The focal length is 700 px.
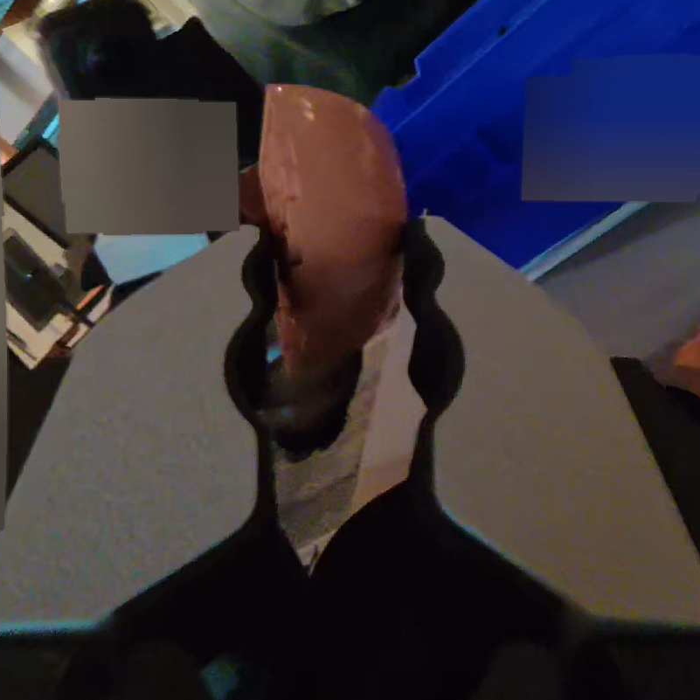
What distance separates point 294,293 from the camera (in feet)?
0.445

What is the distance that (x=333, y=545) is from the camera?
30.6 centimetres

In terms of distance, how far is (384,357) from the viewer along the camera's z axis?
46.2cm

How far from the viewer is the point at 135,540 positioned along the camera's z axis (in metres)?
0.072

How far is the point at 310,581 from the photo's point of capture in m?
0.302
